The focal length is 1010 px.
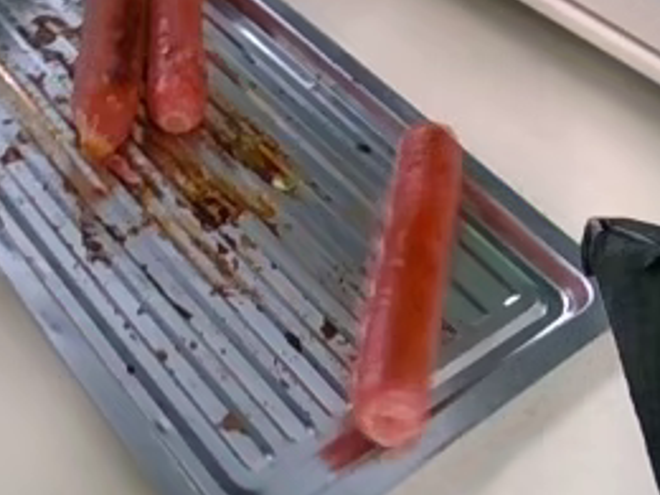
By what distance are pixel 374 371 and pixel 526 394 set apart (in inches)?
1.64

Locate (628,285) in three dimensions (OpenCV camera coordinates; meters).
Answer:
(0.028, 0.003, 0.099)

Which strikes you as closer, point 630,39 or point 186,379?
point 186,379

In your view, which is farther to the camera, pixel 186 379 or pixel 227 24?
pixel 227 24

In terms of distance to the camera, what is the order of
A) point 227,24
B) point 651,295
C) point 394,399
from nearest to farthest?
point 651,295
point 394,399
point 227,24

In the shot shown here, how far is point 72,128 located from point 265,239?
0.068 metres

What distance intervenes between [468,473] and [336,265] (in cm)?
6.6

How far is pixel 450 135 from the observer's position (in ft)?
1.003

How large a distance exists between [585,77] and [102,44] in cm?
17.9

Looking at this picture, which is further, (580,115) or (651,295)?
(580,115)

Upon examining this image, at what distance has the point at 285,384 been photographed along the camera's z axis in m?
0.241

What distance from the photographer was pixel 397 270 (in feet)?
0.839

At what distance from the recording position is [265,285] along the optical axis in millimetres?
263

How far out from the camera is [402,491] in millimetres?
226

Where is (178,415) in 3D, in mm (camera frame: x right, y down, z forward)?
(-35, 38, 229)

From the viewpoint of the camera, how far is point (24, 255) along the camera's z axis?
0.255 metres

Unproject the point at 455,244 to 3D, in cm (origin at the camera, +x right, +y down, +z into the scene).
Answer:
(3.4, -0.1, 28.6)

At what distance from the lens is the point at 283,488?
0.724ft

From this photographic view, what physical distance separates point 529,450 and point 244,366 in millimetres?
68

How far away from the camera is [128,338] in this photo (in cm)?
24.2

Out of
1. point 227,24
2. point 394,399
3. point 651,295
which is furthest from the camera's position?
point 227,24

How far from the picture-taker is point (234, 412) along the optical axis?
233mm
